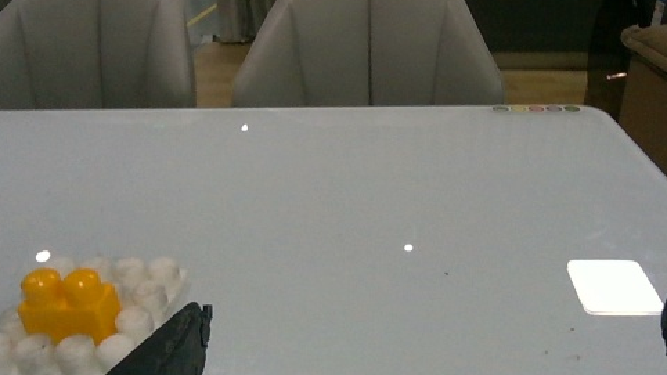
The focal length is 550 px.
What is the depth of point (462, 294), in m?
0.500
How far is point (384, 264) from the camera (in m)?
0.540
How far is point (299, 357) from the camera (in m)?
0.434
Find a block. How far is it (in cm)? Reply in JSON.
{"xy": [69, 307], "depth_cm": 41.4}
